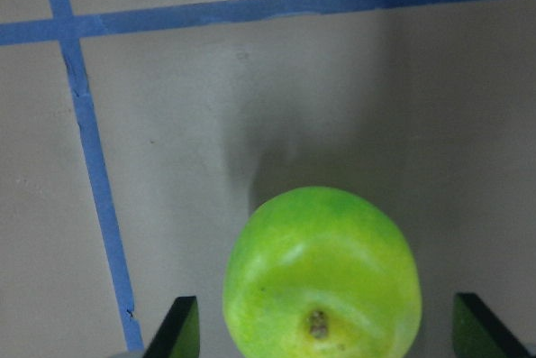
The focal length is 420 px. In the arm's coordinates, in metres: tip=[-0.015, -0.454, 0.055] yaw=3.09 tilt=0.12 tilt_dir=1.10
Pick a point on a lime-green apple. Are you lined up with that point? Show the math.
Lime-green apple: at (322, 283)
Where the gripper would land: (323, 304)
Error right in the image ≈ 0.000 m
Error up in the image ≈ 0.011 m
Image right, in the arm's axes = (cos(yaw), sin(yaw)) = (cos(3.09), sin(3.09)) = (-0.999, 0.052)
Image up, in the arm's axes = (-sin(yaw), cos(yaw)) = (-0.052, -0.999)
Move = error right × image right + error up × image up = 0.000 × (-0.999, 0.052) + 0.011 × (-0.052, -0.999) = (-0.001, -0.011) m
Goal = tip + move = (-0.015, -0.454) + (-0.001, -0.011) = (-0.016, -0.465) m
Distance to move = √((-0.001)² + (-0.011)²) = 0.011 m
Lined up (within 0.02 m)? 0.011 < 0.02, so yes
